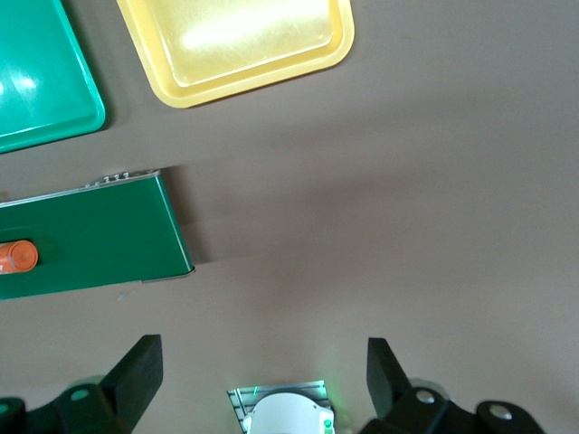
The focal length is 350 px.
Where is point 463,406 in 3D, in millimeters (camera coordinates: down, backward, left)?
(374, -689, -341)

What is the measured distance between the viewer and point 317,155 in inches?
19.79

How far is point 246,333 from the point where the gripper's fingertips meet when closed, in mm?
511

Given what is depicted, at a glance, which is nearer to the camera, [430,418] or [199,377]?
[430,418]

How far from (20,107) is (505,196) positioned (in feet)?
2.345

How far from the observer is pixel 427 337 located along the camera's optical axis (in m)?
0.625

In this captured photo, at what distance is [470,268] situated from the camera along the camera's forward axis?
0.562 meters

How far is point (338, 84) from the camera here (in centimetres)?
46.1

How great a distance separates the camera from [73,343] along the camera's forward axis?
684 mm

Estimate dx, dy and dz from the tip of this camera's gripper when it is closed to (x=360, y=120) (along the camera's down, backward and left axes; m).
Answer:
(-0.194, -0.315, -0.105)

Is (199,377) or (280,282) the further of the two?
(199,377)

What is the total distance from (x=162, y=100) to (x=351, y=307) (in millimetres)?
440

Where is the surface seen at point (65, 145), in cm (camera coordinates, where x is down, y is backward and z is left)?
(-11.0, -52.0, 33.9)

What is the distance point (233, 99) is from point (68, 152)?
27.0 centimetres

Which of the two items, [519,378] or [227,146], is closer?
[227,146]

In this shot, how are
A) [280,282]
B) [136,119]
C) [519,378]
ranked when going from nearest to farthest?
[136,119] → [280,282] → [519,378]

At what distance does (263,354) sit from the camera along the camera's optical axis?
2.184ft

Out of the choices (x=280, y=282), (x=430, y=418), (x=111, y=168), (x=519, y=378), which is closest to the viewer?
(x=430, y=418)

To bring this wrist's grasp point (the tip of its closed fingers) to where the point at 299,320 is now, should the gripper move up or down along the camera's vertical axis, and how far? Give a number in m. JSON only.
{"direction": "down", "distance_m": 0.123}

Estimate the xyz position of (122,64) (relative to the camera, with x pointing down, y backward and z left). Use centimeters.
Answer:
(-20.8, -46.8, 22.8)

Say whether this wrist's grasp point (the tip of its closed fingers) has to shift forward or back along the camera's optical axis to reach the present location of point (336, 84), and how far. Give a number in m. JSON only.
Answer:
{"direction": "forward", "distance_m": 0.298}

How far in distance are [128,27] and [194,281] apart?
390 millimetres

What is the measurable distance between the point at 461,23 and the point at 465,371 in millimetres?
585

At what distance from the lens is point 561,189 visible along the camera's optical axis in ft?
1.640

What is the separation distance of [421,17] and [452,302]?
438mm

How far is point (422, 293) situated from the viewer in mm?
587

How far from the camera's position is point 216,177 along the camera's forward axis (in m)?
0.525
